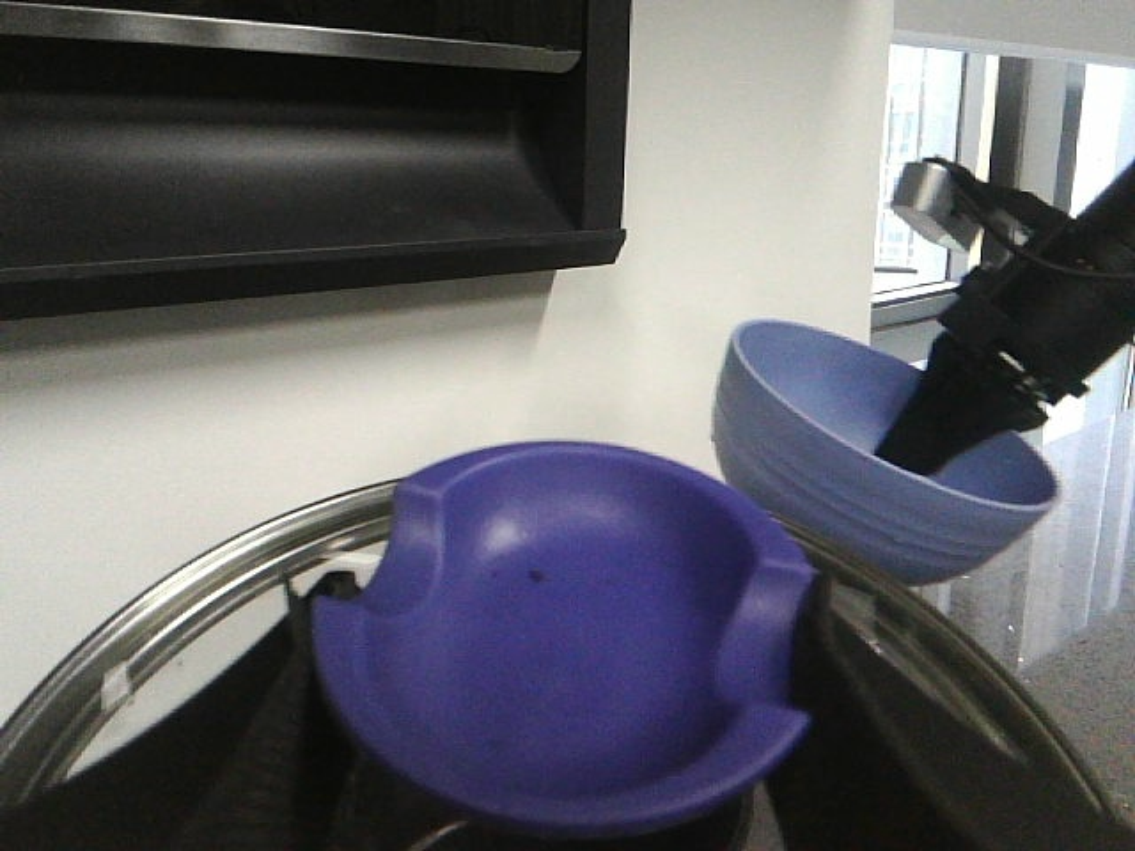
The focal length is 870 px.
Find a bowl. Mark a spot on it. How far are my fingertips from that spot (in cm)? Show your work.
Where the fingertips would meet: at (565, 638), depth ≈ 11.6 cm
Bowl: at (832, 451), depth ≈ 32.1 cm
Forward = object depth - fingertip depth = 32.1 - 11.6 = 20.5 cm
Right of the fingertips ≈ 9.7 cm
Down from the fingertips ≈ -1.1 cm
Distance = sqrt(forward^2 + right^2 + down^2) = sqrt(20.5^2 + 9.7^2 + (-1.1)^2) = 22.7 cm
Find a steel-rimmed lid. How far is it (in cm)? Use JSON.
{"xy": [158, 612], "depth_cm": 15.5}
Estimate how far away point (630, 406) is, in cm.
68.6
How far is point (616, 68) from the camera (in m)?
0.518
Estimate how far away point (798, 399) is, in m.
0.424
